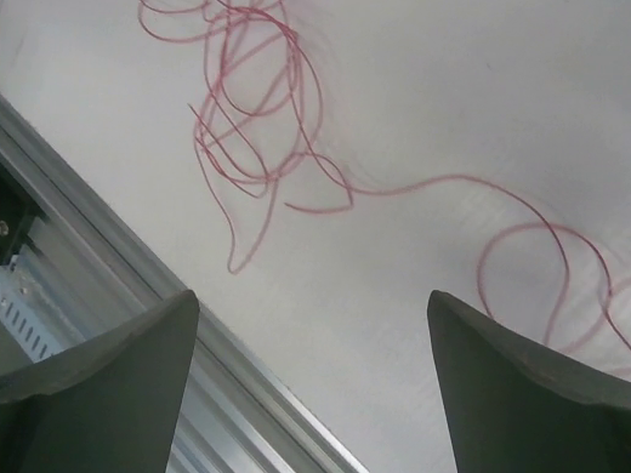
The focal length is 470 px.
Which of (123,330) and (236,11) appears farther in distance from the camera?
(236,11)

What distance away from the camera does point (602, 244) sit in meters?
0.230

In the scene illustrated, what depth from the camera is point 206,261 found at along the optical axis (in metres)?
0.328

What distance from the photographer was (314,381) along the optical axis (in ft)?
0.973

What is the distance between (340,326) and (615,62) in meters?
0.198

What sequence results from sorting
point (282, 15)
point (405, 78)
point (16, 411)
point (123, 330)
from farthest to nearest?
point (282, 15)
point (405, 78)
point (123, 330)
point (16, 411)

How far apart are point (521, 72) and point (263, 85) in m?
0.152

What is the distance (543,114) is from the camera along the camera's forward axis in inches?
9.46

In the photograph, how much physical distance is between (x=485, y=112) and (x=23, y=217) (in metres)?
0.366

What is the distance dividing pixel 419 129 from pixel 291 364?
0.164 meters

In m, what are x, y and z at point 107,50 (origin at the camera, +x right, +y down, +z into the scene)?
(-0.157, -0.141, 0.360)

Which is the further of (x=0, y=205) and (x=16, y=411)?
(x=0, y=205)

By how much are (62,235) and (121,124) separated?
0.110 meters

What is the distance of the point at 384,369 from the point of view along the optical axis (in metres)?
0.278

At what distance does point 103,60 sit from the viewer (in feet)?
1.189

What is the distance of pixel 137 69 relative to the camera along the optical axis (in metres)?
0.348

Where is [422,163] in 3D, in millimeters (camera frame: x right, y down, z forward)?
(60, -41, 265)

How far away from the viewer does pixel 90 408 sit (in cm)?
8.0

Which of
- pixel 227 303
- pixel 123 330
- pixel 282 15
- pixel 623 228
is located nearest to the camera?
pixel 123 330

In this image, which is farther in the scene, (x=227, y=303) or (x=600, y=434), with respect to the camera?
(x=227, y=303)

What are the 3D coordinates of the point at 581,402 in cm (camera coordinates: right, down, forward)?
(3.9, 2.5, 6.9)

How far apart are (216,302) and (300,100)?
14.6cm

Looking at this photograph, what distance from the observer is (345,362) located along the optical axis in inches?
11.34
